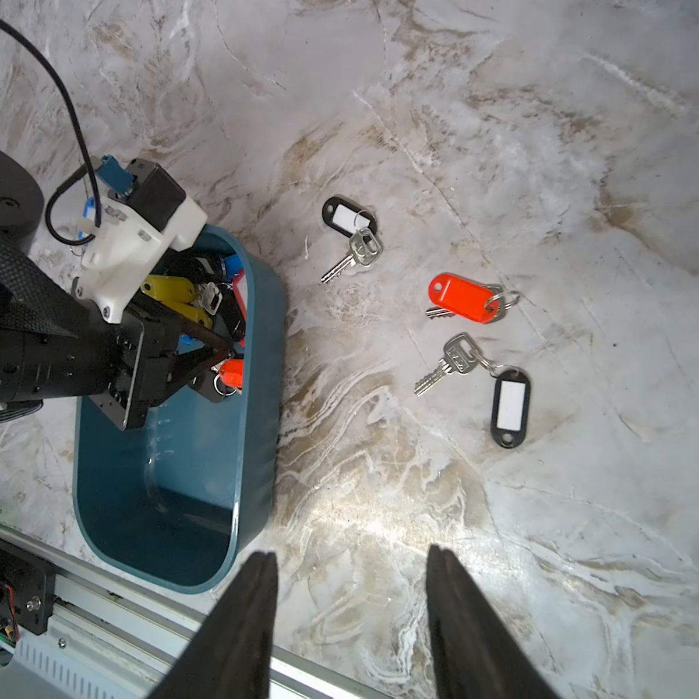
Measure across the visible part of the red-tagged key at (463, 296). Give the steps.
True size ≈ 5.0 cm
Edge pixels: (430, 284), (499, 311)
Size in the image = √((499 - 430)² + (311 - 284)²) = 74 px
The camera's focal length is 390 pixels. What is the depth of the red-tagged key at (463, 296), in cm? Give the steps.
Depth = focal length · true size / size in the image = 390 · 5.0 / 74 = 26.4 cm
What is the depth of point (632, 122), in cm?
23.8
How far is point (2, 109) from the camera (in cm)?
47.4
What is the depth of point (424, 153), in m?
0.285
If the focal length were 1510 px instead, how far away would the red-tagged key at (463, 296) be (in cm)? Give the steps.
Depth = focal length · true size / size in the image = 1510 · 5.0 / 74 = 102.0 cm
